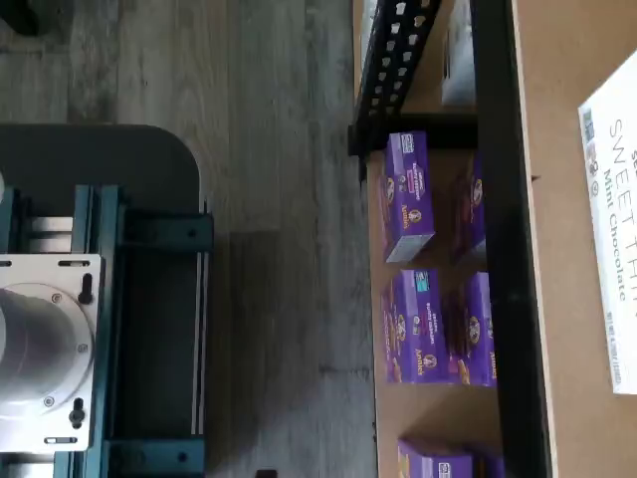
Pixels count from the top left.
Input: Point (289, 348) — depth? Report lengths in inches.
Output: Approximately 38.7 in
Input: Checking: how far is point (183, 108) from point (100, 52)? Report lengths in inches.
Output: Approximately 7.3 in
Input: If you stretched a string from point (289, 348) straight to point (548, 156), how long would it be? Report lengths in inches.
Output: Approximately 29.2 in
Input: What's the distance from my viewpoint to point (100, 52)? Report lengths in inches.
Output: Approximately 42.6 in
